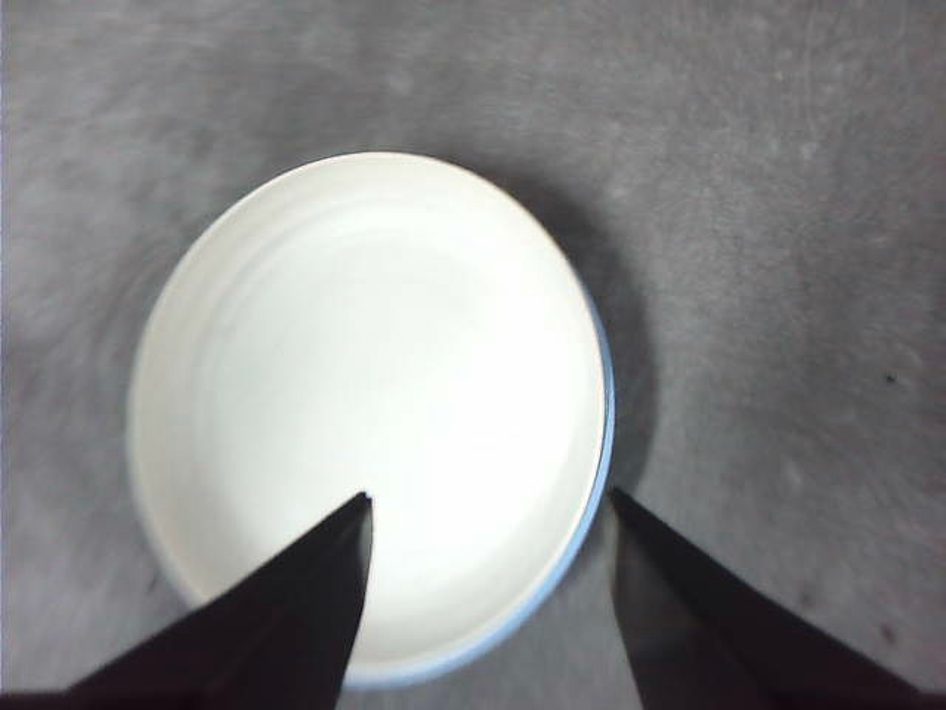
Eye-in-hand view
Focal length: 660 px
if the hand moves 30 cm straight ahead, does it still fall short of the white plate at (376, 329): no
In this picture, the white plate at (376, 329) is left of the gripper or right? left
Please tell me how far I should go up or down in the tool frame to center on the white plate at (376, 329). 2.2 cm down
